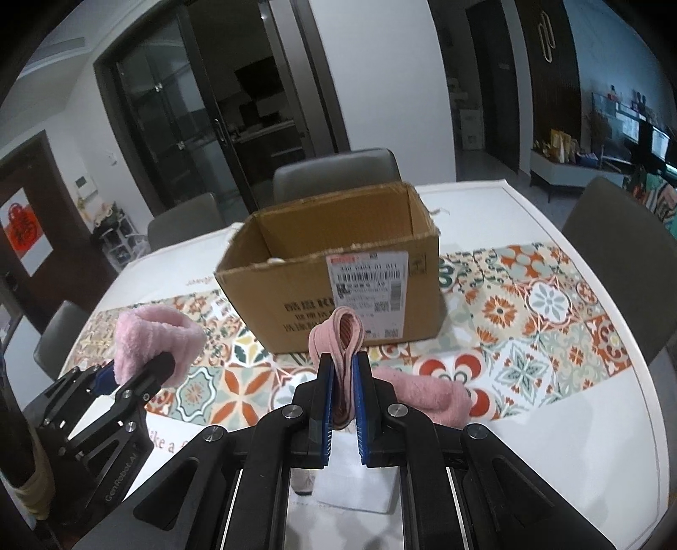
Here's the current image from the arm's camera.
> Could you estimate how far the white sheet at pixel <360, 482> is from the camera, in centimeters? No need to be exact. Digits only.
21
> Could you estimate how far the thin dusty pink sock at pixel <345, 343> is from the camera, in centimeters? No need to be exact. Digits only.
13
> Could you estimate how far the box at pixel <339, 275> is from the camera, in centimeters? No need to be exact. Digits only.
24
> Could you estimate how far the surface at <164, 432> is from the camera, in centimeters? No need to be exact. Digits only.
29
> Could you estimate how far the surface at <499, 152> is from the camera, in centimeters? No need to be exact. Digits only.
241
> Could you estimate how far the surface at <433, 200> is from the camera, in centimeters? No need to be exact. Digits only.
57
